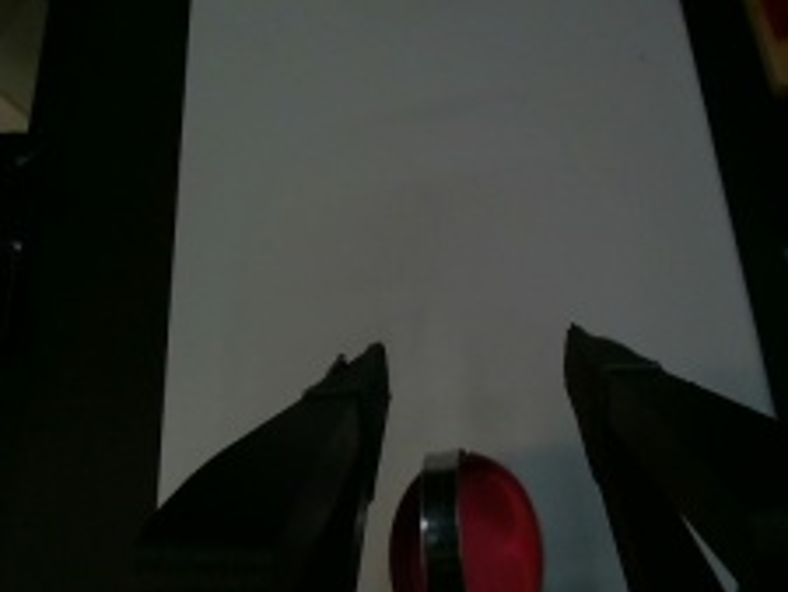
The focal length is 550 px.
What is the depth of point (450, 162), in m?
0.259
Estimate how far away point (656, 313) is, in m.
0.220
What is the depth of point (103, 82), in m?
0.334
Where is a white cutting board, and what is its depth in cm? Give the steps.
Position in the image: (460, 159)
Edges: (173, 301), (744, 301)
Apparent size = 744 − 173 = 571 px
True size ≈ 26.0 cm
Distance = focal length × true size ÷ apparent size = 550 × 26.0 ÷ 571 = 25.0 cm
